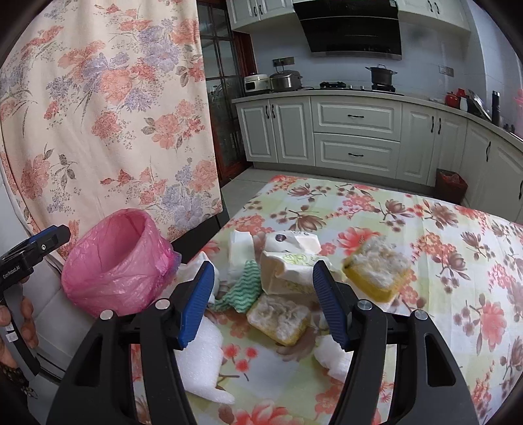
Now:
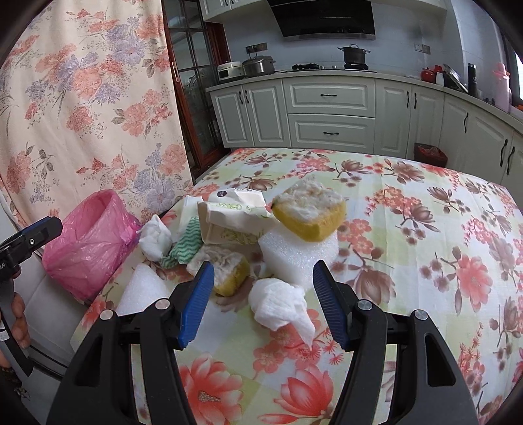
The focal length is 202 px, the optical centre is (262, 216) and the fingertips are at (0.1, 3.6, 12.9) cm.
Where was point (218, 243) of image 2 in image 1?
[280, 293]
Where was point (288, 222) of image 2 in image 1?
[362, 284]
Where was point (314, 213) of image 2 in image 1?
[389, 279]
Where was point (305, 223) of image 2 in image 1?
[381, 289]
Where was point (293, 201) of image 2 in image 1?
[368, 263]
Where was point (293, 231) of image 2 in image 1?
[363, 291]
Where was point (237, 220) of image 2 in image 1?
[308, 277]
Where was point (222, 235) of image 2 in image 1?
[283, 284]
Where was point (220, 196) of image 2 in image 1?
[279, 241]
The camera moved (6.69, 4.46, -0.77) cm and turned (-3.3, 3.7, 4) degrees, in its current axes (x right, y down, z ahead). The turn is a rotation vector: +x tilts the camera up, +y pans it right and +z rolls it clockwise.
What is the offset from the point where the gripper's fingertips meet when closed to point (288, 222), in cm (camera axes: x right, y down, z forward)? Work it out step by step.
In image 1: (362, 284)
Lens distortion: too large to triangulate
Estimated depth ~ 19.5 cm
Right of the camera = (x - centre x) * depth / focal length = (288 - 262) * 19.5 / 202 = 2.5 cm
Down from the camera = (y - centre y) * depth / focal length = (222 - 216) * 19.5 / 202 = 0.6 cm
From the fingertips = (right, down, depth) - fingertips = (2.5, 0.6, 19.5) - (0.1, 3.6, 12.9) = (2.4, -3.0, 6.6) cm
Between the fingers? no
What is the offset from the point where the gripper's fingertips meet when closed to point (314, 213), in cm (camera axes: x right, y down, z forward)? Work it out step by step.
In image 1: (389, 279)
Lens distortion: too large to triangulate
Estimated depth ~ 17.6 cm
Right of the camera = (x - centre x) * depth / focal length = (314 - 262) * 17.6 / 202 = 4.5 cm
Down from the camera = (y - centre y) * depth / focal length = (213 - 216) * 17.6 / 202 = -0.3 cm
From the fingertips = (right, down, depth) - fingertips = (4.5, -0.3, 17.6) - (0.1, 3.6, 12.9) = (4.4, -3.9, 4.7) cm
Between the fingers? no
